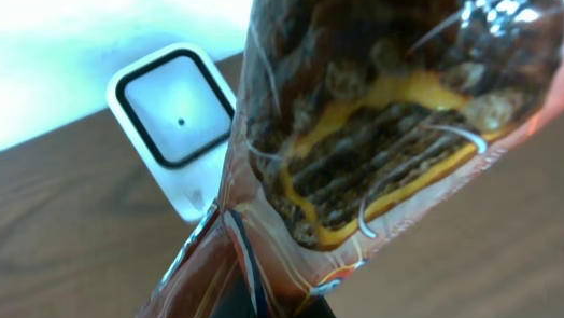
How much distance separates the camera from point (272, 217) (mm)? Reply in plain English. The range from the camera to point (272, 217) is 72 mm.
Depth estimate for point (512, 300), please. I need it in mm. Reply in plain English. From the lens, point (512, 300) is about 293 mm away.
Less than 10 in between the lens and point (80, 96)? no
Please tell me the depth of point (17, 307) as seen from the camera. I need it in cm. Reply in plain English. Point (17, 307) lies at roughly 27.0 cm from the camera.
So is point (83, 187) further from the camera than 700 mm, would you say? no
